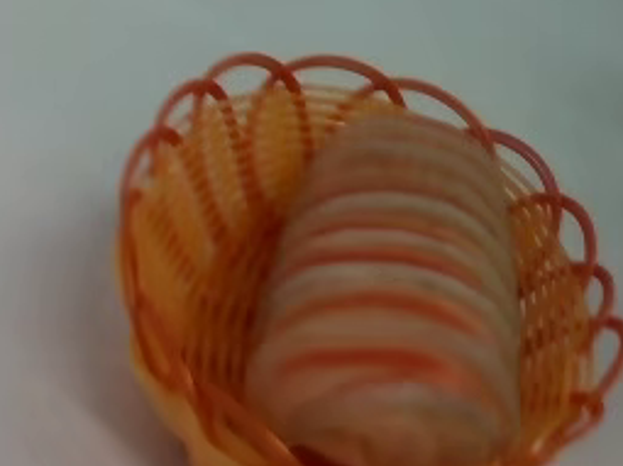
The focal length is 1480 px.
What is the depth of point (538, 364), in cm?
39.1
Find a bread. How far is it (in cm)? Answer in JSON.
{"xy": [387, 289], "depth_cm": 34.7}
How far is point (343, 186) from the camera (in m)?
0.393
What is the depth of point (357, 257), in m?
0.358
